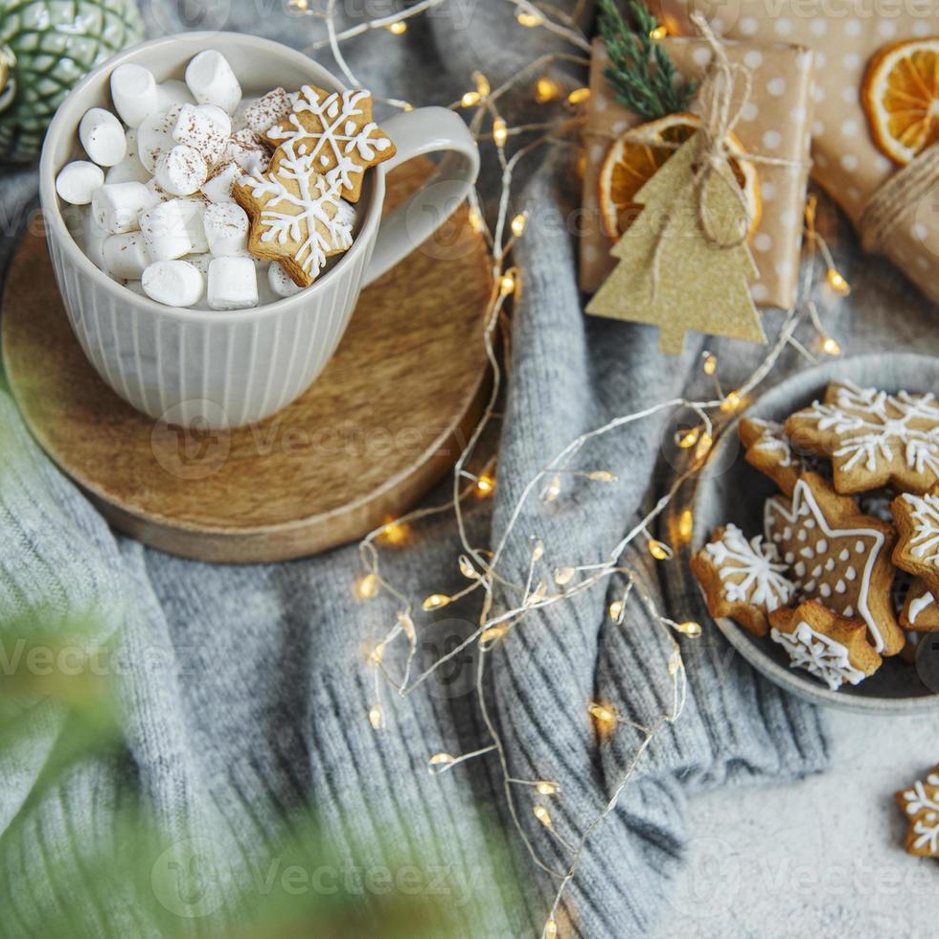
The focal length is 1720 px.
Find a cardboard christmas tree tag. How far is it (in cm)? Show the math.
Location: (685, 257)
Edges: (676, 353), (696, 134)
Span in pixels = sqrt((696 - 676)^2 + (353 - 134)^2) = 220 px
True span: about 7.1 cm
Distance = focal length * true span / span in pixels = 1720 * 7.1 / 220 = 55.5 cm
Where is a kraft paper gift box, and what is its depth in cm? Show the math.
Location: (753, 131)
Edges: (584, 183), (808, 140)
Span in pixels = sqrt((808 - 584)^2 + (183 - 140)^2) = 228 px
True span: about 7.4 cm
Distance = focal length * true span / span in pixels = 1720 * 7.4 / 228 = 55.8 cm
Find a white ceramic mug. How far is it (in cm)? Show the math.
Location: (269, 332)
Edges: (98, 369), (449, 111)
Span in pixels = sqrt((449 - 98)^2 + (369 - 111)^2) = 436 px
True span: about 12.5 cm
Distance = focal length * true span / span in pixels = 1720 * 12.5 / 436 = 49.3 cm
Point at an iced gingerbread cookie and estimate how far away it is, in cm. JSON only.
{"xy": [882, 441], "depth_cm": 52.7}
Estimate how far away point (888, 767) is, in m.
0.569
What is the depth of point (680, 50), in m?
0.557
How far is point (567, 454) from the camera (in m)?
0.557
